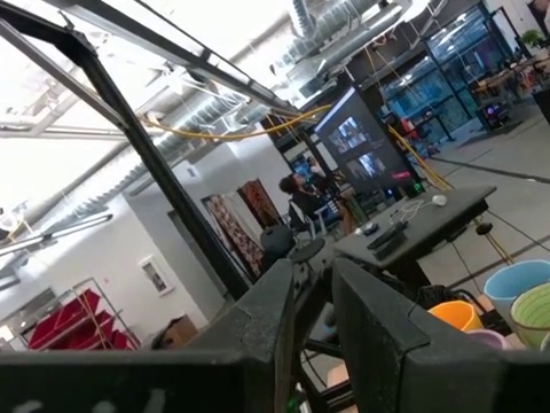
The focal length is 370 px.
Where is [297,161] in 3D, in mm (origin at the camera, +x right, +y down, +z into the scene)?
(353, -702, 5765)

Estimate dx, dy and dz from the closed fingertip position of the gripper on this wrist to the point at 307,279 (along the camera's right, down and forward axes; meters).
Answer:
(0.036, 0.088, 0.438)

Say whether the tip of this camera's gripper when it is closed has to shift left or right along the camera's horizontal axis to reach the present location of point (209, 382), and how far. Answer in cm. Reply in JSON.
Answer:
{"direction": "left", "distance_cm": 1.9}

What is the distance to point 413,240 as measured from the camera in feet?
3.743

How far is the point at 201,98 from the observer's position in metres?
4.534

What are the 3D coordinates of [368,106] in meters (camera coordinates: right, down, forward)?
(0.287, -0.307, 1.129)

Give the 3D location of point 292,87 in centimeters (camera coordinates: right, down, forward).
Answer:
(24.5, -160.5, 502.0)

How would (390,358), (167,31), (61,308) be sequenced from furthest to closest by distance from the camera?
1. (61,308)
2. (167,31)
3. (390,358)

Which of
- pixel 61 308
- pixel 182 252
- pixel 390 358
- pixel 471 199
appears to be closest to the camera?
pixel 390 358

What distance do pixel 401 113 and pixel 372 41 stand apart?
1.132m

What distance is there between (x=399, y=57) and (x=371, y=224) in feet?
15.562

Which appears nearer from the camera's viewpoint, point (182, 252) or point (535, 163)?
point (535, 163)

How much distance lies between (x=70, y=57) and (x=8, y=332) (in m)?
5.321

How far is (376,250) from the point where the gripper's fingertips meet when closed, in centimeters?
119.7

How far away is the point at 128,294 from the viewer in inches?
199.55

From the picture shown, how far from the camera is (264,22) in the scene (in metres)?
3.930

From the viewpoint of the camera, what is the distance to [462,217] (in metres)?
1.133

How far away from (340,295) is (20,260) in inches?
227.98

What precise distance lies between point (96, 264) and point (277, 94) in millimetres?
3343

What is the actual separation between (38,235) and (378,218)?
14.436ft

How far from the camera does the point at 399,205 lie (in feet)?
5.101

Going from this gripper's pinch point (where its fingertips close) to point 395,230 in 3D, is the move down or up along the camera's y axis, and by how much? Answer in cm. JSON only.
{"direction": "down", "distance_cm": 6.1}

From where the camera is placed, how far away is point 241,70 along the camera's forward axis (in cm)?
312.6

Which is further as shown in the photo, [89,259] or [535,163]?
[89,259]

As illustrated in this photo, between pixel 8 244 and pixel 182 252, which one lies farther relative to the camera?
pixel 182 252

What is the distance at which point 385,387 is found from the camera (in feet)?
0.235

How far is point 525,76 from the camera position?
486.9 centimetres
